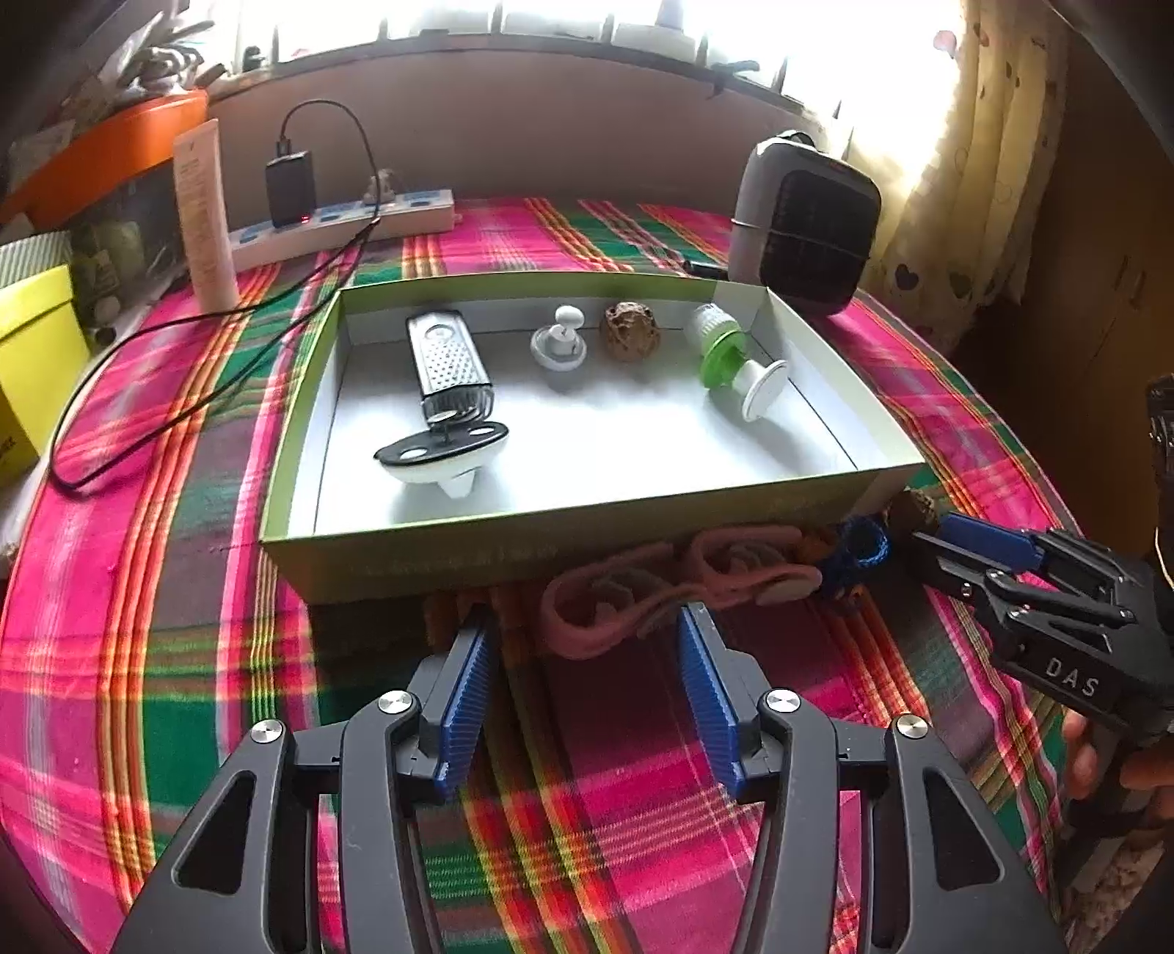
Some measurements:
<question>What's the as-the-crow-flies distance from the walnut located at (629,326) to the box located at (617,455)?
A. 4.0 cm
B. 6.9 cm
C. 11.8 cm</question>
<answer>B.</answer>
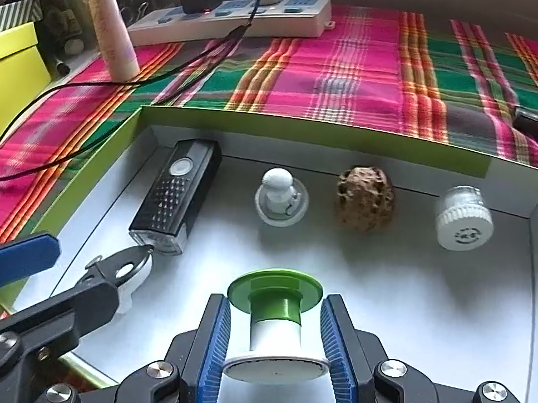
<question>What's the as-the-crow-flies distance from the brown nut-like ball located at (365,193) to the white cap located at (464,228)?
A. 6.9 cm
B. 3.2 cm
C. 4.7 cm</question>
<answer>C.</answer>
